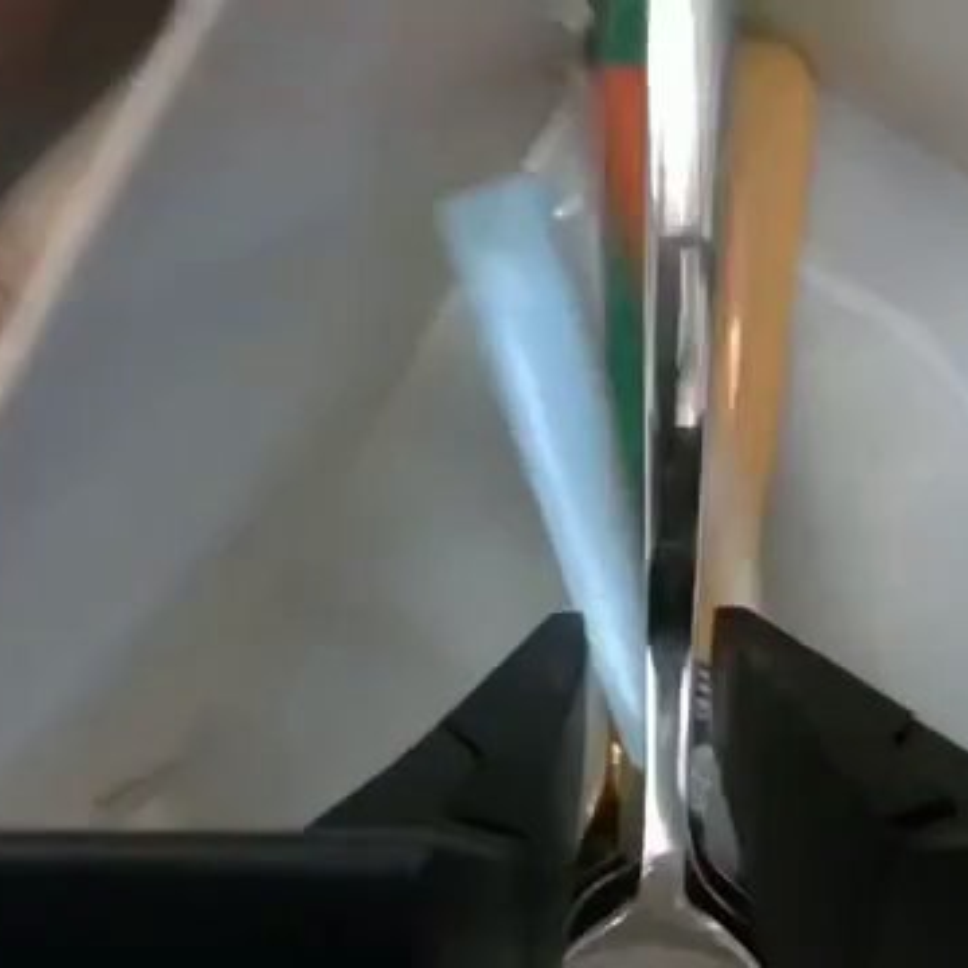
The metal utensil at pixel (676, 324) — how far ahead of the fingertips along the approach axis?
19 mm.
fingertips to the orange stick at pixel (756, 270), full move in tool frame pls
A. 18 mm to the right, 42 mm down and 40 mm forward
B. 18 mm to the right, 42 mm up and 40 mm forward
B
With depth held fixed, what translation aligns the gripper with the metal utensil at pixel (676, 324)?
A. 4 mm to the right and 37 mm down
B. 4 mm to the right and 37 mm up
B
